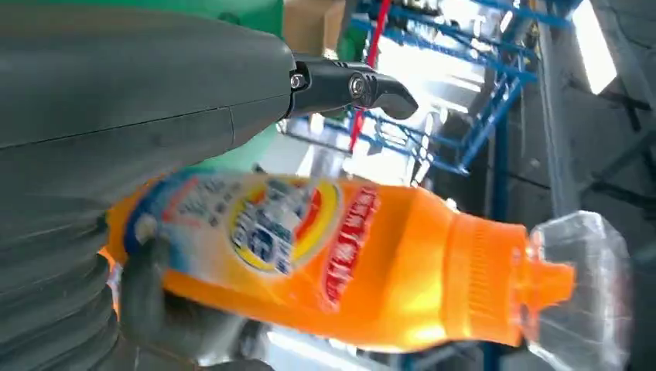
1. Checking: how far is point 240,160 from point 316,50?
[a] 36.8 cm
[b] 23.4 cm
[a]
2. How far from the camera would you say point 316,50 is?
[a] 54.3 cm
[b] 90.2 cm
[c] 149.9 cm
[b]
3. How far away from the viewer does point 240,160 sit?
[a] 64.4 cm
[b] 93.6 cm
[b]
